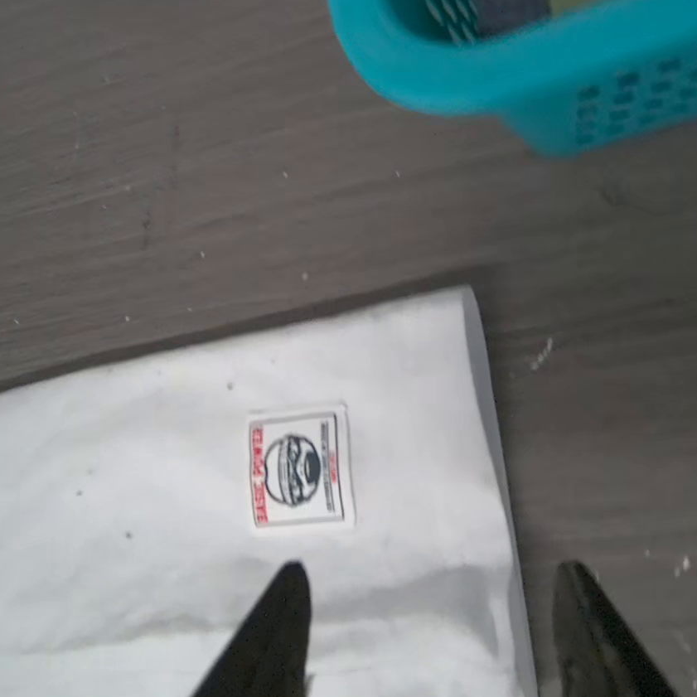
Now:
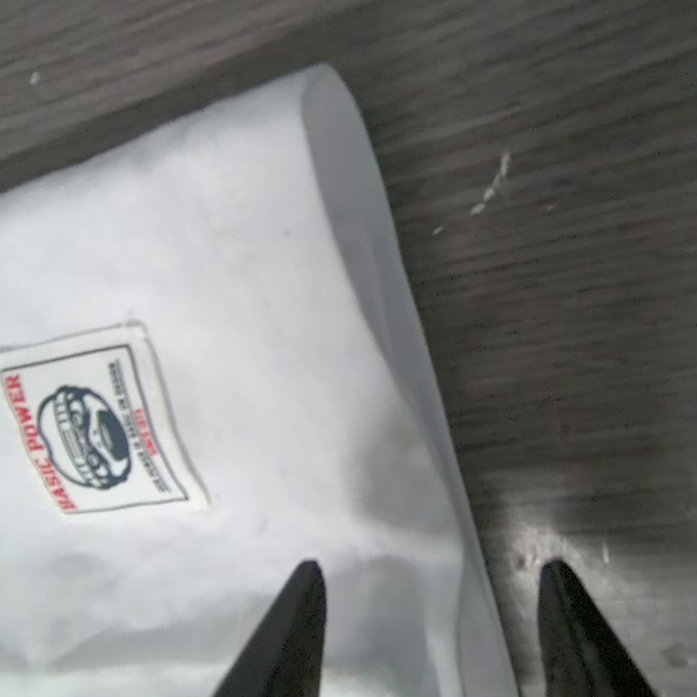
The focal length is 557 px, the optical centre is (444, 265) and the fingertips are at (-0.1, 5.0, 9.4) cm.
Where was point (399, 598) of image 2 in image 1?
[469, 588]
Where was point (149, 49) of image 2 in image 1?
[372, 269]
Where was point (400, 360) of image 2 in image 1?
[491, 442]
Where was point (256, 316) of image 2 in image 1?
[412, 403]
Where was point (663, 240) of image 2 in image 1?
[626, 390]
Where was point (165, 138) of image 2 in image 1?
[390, 306]
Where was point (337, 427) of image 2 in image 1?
[446, 473]
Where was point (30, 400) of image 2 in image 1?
[264, 442]
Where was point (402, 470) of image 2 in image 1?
[481, 502]
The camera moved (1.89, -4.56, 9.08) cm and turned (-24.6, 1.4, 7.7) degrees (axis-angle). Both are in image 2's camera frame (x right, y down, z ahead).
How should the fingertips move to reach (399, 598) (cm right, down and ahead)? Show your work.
Match in image 1: (469, 588)
Lens distortion: small
Without the rotation = (469, 588) rotated by (24.6, -1.4, -7.7) degrees = (475, 315)
Parallax in y = 315 - 598 = -283 px
Pixels from centre = 315 - 265 = 50 px
Depth = (focal length × move down - pixels from centre × move ahead) / parallax = (557 × (-4.56) - 50 × 9.08) / (-283) = (-2539.92 - 454) / (-283) = -2993.92 / (-283) = 10.6 cm
Right of the camera ≈ -0.8 cm
Down from the camera ≈ 5.9 cm
Offset = (right, down, depth) - fingertips = (-0.8, 5.9, 10.6) - (-0.1, 5.0, 9.4) = (-0.7, 0.9, 1.2) cm
Between the fingers? maybe
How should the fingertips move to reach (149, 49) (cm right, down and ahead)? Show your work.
Match in image 1: (372, 269)
Lens distortion: small
Without the rotation = (372, 269) rotated by (24.6, -1.4, -7.7) degrees = (335, 27)
Parallax in x = 335 - 149 = 186 px
Pixels from centre = 335 - 444 = -109 px
Depth = (focal length × move right - pixels from centre × move ahead) / parallax = (557 × 1.89 - (-109) × 9.08) / 186 = (1052.73 - (-989.72)) / 186 = 2042.45 / 186 = 11.0 cm
Right of the camera ≈ -5.8 cm
Down from the camera ≈ -4.0 cm
Offset = (right, down, depth) - fingertips = (-5.8, -4.0, 11.0) - (-0.1, 5.0, 9.4) = (-5.7, -9.0, 1.6) cm
Between the fingers? no
